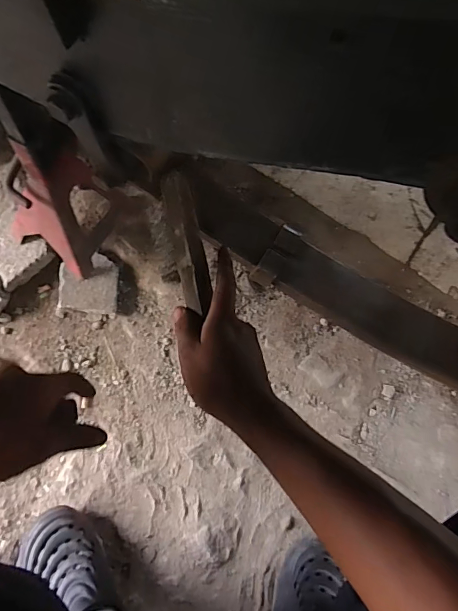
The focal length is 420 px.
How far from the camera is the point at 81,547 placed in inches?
23.10

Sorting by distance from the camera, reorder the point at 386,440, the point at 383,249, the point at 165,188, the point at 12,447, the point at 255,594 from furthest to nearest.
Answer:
1. the point at 383,249
2. the point at 386,440
3. the point at 255,594
4. the point at 165,188
5. the point at 12,447

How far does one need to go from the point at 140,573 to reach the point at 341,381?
428 mm

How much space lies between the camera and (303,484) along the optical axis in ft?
1.01

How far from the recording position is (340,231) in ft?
2.57

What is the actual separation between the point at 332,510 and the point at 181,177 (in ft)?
1.10

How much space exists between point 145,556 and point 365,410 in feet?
1.35

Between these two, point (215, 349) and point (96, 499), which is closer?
point (215, 349)

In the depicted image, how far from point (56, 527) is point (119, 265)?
42.7 cm

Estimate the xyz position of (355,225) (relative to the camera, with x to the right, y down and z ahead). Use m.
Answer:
(0.238, -0.150, 0.785)

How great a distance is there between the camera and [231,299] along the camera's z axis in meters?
0.39

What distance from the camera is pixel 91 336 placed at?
0.73 meters

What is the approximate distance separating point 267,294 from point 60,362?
38.1 cm

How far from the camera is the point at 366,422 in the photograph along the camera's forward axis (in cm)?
68.4

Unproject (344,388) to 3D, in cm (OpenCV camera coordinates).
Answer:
(19.2, 13.7, 69.3)

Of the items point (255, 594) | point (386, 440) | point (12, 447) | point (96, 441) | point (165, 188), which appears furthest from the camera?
point (386, 440)

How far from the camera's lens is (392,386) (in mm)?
696

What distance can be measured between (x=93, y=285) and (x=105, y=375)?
0.16 m

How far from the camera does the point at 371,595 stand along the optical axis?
0.27m

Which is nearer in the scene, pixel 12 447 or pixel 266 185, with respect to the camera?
pixel 12 447

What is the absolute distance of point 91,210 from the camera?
0.78 metres

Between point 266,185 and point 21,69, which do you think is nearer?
point 21,69

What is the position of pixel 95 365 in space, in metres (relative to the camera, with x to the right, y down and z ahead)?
(-0.230, 0.104, 0.720)
